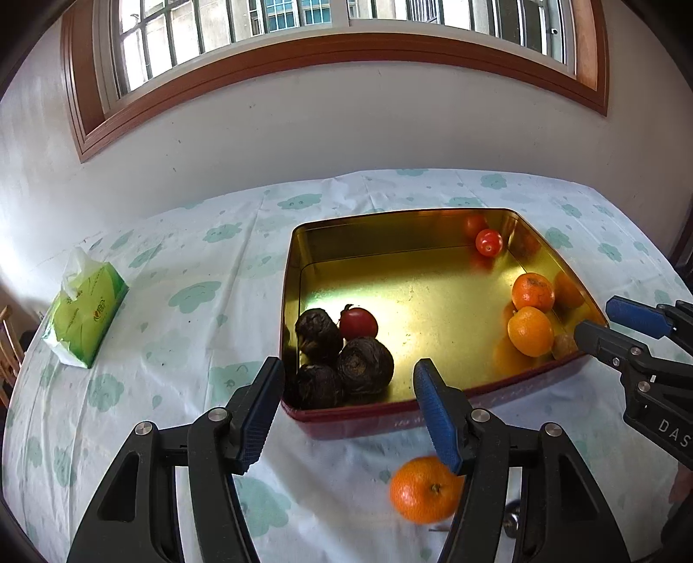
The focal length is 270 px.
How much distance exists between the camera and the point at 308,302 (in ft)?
0.783

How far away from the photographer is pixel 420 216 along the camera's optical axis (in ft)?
0.810

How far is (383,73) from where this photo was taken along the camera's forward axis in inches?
15.78

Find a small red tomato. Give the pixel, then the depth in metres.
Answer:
(358, 323), 0.189 metres

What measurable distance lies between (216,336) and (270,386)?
0.147 m

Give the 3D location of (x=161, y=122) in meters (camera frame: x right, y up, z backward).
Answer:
(-0.436, 0.400, -0.410)

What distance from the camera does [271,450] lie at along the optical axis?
0.148 m

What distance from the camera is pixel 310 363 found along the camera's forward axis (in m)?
0.174

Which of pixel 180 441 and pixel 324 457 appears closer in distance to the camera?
pixel 180 441

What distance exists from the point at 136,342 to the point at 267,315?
0.159 meters

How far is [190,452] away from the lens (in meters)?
0.055

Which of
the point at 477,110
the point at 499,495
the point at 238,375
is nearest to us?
the point at 499,495

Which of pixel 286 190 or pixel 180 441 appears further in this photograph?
pixel 286 190

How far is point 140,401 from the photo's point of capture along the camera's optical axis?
6.70 inches

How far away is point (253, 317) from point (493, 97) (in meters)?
0.658

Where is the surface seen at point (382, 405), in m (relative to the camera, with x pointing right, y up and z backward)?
(0.016, -0.053, -0.119)

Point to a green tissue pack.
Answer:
(87, 320)

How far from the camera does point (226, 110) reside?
1.407ft

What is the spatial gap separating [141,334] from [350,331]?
9.11 inches
